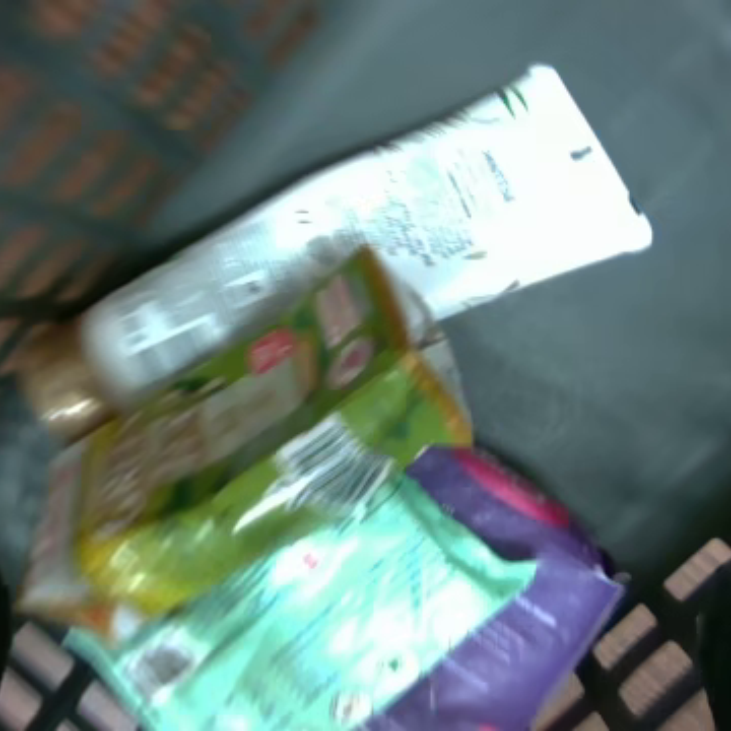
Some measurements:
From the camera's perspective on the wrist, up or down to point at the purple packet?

Down.

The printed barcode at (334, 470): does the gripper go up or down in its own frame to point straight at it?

Down.

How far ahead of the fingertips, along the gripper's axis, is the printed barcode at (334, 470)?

6.7 centimetres.

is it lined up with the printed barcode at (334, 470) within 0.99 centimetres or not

Nope.

